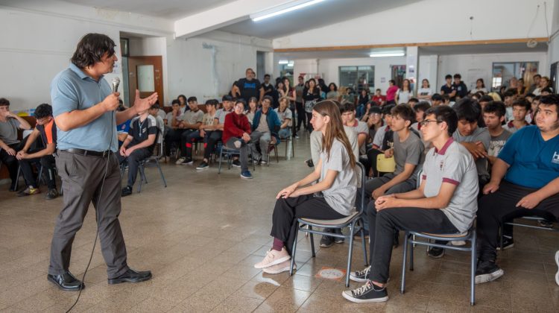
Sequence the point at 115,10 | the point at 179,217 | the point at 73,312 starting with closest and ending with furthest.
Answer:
the point at 73,312 → the point at 179,217 → the point at 115,10

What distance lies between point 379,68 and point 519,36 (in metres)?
8.03

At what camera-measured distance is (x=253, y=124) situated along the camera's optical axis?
7953 mm

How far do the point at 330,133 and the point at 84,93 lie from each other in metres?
1.61

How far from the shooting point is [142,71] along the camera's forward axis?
33.5ft

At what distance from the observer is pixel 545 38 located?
468 inches

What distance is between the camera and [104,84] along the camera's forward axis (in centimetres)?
308

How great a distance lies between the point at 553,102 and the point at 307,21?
33.4 feet

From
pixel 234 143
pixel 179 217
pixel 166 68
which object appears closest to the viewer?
pixel 179 217

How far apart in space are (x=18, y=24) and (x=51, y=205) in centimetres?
317

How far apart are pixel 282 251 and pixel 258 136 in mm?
4573

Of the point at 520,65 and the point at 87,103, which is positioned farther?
the point at 520,65

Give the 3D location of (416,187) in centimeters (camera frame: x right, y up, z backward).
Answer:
(109, -25, -372)

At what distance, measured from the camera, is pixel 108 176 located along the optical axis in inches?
120

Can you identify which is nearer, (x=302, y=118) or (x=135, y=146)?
(x=135, y=146)

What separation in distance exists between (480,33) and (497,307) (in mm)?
11289

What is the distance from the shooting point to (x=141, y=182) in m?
6.02

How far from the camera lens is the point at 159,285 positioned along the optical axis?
123 inches

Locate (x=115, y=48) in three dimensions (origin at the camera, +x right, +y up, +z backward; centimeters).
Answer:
(-300, 199, -855)

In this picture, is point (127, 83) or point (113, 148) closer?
point (113, 148)

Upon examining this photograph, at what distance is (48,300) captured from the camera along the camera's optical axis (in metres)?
2.91

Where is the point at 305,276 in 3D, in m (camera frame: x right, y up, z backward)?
(0.18, -0.84, -3.25)

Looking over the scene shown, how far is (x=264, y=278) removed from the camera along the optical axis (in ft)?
10.6
